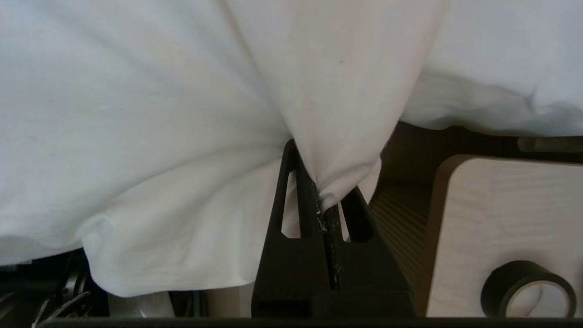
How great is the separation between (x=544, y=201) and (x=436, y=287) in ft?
0.342

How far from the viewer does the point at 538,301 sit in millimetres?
215

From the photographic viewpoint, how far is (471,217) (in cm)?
21.7

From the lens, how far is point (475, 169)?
21.2cm

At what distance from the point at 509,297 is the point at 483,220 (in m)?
0.056

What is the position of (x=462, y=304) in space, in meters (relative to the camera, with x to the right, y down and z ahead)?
(0.132, 0.109, 0.227)

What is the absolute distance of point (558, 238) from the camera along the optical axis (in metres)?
0.225

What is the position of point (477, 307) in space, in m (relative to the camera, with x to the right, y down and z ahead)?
(0.145, 0.112, 0.228)

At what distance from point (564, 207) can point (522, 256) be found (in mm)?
49

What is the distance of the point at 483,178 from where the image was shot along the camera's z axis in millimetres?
213

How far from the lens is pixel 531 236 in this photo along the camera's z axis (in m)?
0.223

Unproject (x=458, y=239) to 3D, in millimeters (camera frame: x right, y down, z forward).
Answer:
(124, 56, 218)

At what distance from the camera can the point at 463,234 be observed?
8.59 inches

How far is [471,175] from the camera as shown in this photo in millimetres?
212

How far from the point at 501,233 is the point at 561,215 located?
49 millimetres

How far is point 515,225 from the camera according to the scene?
22.1cm
